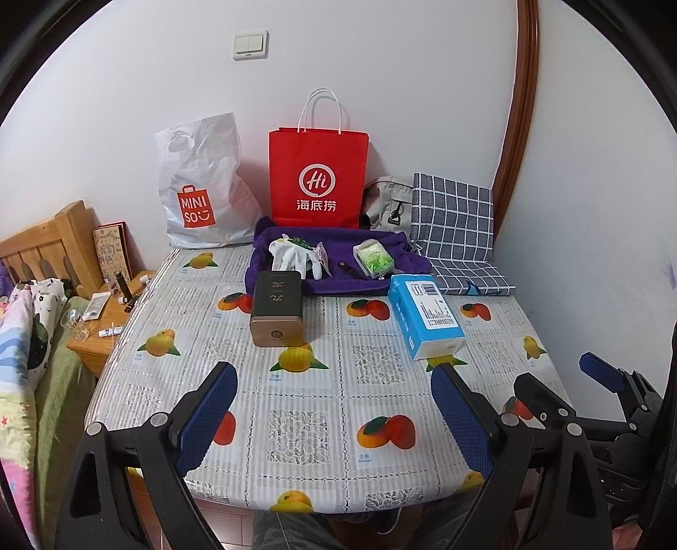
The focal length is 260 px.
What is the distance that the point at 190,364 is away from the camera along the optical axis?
0.361 meters

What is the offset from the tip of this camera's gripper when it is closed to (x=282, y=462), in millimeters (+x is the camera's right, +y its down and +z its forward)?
(-66, 177, 142)

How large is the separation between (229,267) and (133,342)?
27.0 centimetres

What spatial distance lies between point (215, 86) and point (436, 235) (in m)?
0.708

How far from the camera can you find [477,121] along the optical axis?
577 mm

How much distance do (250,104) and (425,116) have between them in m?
0.482

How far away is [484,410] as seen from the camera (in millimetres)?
74

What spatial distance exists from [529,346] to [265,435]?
0.541 metres

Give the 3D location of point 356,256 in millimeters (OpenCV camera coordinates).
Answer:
(49, -87, 593)

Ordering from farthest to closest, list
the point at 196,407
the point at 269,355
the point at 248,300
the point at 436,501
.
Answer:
the point at 248,300 > the point at 269,355 > the point at 436,501 > the point at 196,407

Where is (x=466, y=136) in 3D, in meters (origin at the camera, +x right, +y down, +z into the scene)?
(0.406, -0.485, 0.614)

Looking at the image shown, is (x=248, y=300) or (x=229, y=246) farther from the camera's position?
(x=229, y=246)

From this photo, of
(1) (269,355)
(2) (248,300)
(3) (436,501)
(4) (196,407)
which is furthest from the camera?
(2) (248,300)

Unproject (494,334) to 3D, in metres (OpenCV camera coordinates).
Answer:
(0.339, 0.084, 0.472)

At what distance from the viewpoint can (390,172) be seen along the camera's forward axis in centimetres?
69.2

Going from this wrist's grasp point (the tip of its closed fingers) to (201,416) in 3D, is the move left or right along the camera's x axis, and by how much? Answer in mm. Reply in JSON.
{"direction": "left", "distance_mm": 47}

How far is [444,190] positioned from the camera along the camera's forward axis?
58.0 cm

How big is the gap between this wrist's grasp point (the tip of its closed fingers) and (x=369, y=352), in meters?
0.303

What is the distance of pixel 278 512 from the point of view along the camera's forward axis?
0.232m

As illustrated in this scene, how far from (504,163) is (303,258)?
0.729 metres

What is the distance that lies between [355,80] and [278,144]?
0.283 meters

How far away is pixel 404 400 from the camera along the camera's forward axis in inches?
14.01

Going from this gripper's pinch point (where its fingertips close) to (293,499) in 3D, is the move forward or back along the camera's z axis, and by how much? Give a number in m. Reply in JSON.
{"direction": "forward", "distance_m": 0.107}

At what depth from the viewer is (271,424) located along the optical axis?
1.023 feet

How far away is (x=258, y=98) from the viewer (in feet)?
1.678

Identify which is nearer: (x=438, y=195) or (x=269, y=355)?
(x=269, y=355)

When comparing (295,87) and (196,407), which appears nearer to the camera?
(196,407)
